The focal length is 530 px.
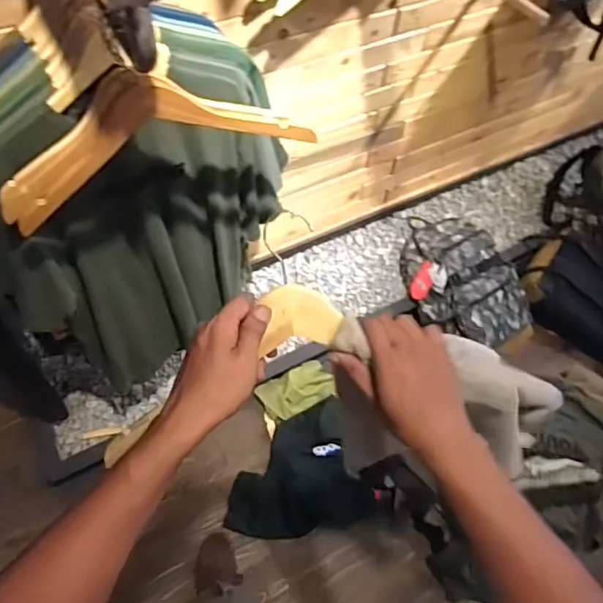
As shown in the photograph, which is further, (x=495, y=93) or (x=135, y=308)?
(x=495, y=93)

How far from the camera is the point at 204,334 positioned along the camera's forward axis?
1.543ft

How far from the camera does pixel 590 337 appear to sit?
174.3 centimetres

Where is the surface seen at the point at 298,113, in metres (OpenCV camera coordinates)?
(-0.006, -0.472, 1.325)

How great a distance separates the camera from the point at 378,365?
1.593 feet

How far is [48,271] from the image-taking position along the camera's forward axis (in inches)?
33.39

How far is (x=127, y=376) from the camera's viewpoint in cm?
119.8

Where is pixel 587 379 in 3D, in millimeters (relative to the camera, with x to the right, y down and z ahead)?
(734, 200, 1359)

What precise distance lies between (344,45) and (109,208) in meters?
0.71

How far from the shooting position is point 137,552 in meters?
1.38

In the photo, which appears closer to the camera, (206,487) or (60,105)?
(60,105)

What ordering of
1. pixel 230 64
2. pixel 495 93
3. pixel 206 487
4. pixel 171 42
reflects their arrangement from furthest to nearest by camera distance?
pixel 495 93 → pixel 206 487 → pixel 230 64 → pixel 171 42

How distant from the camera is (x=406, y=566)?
138.3 cm

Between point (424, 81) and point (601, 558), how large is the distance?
140.2 centimetres

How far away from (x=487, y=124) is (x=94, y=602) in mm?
1802

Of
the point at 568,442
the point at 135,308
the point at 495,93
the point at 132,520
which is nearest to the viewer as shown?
the point at 132,520

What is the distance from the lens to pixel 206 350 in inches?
18.19

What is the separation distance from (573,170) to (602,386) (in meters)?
1.02

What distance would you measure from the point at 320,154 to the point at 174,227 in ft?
2.14

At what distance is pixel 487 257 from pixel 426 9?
2.288ft

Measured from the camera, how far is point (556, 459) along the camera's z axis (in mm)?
1224

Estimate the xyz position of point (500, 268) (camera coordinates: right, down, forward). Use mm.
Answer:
(591, -97, 1568)

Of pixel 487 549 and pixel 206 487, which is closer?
pixel 487 549
